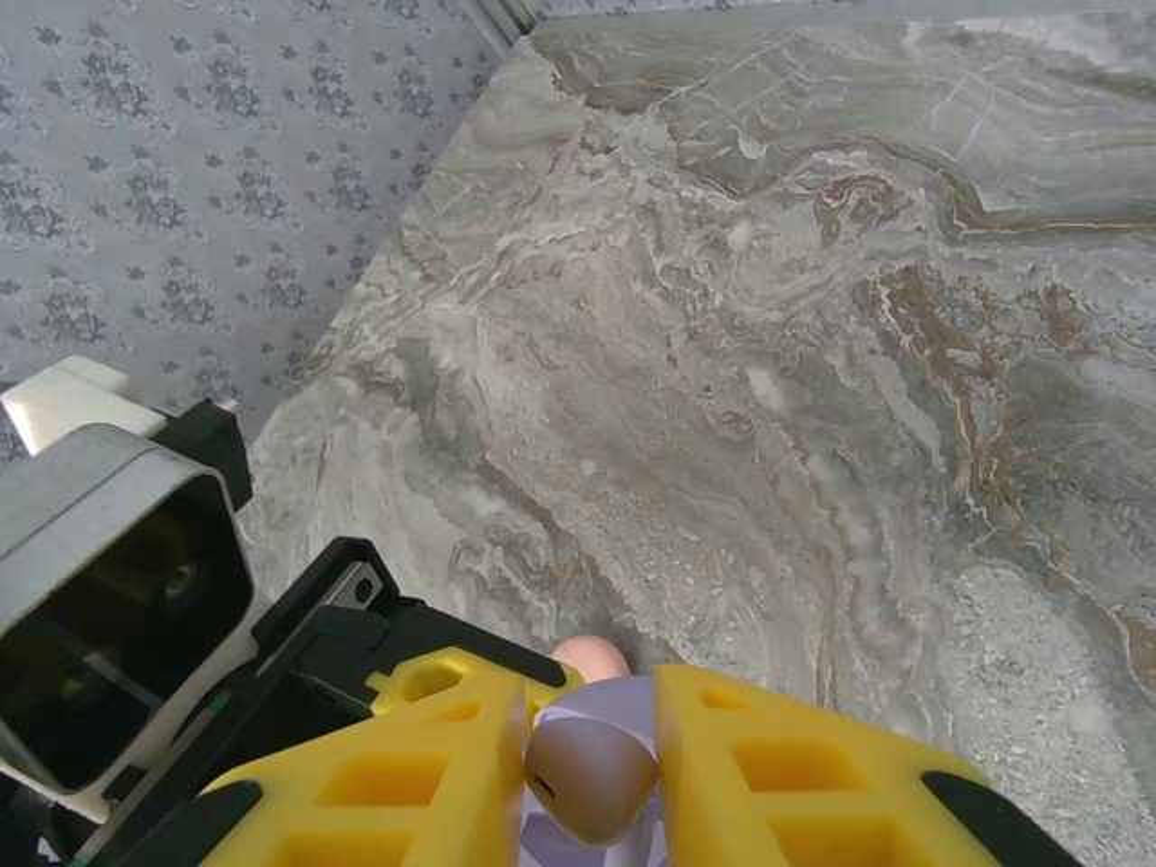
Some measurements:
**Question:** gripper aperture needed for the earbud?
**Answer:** 1.7cm

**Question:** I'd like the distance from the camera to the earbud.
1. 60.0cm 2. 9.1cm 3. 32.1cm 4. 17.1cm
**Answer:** 2

